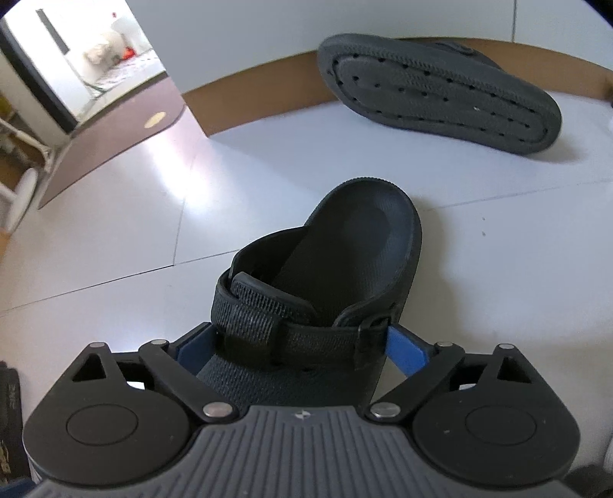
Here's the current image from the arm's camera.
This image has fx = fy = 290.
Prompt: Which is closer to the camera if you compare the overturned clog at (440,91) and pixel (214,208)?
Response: The overturned clog at (440,91)

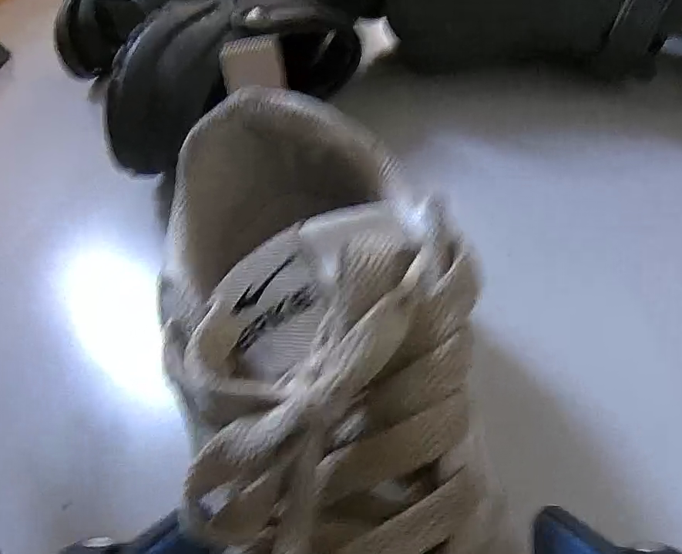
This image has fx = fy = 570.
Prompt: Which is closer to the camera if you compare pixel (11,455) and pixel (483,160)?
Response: Pixel (11,455)

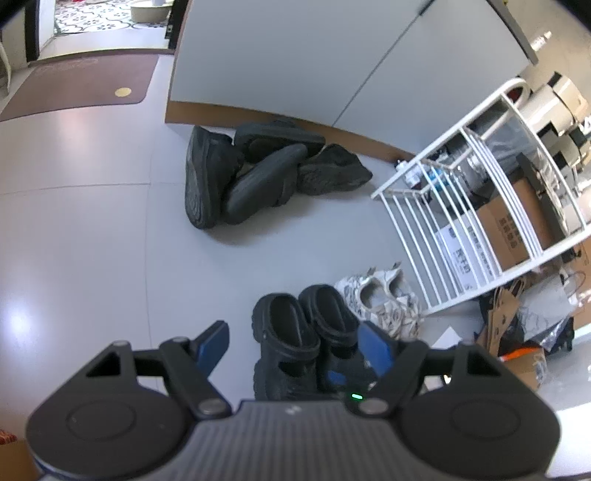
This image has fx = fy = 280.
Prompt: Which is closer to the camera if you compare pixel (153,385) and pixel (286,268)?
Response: Pixel (153,385)

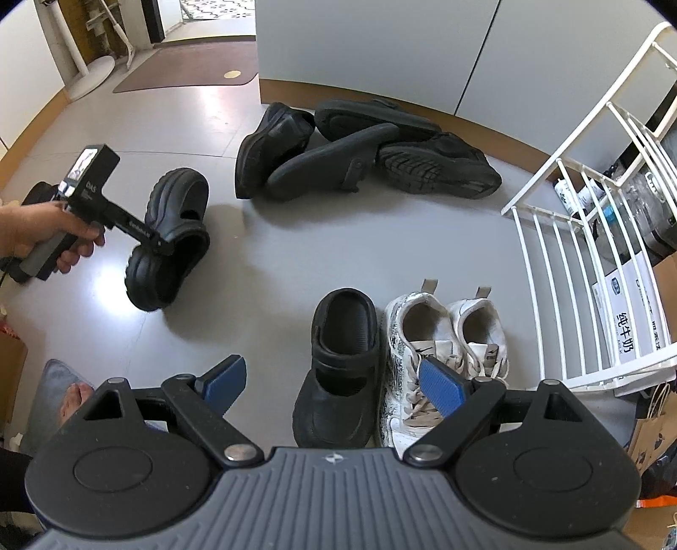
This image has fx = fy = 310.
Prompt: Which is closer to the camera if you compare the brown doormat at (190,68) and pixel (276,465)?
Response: Pixel (276,465)

